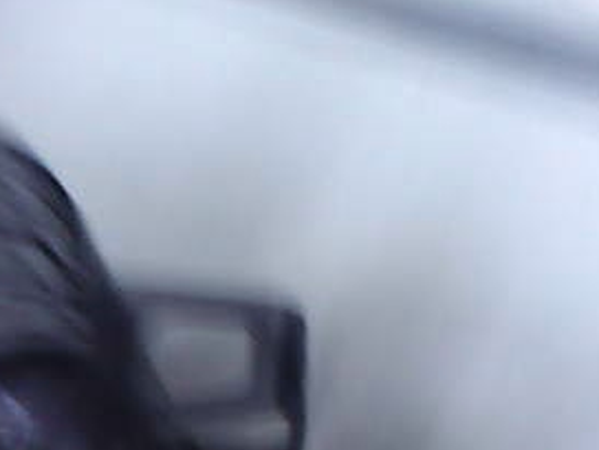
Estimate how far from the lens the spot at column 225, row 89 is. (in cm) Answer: roughly 30.5 cm
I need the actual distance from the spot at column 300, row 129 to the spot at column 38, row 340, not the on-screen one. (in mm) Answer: roughly 150 mm
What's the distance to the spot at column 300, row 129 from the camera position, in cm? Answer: roughly 29.3 cm
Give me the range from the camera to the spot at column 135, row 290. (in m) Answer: roughly 0.271 m
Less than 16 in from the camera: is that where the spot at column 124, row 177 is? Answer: yes
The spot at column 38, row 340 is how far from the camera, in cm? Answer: roughly 15.6 cm
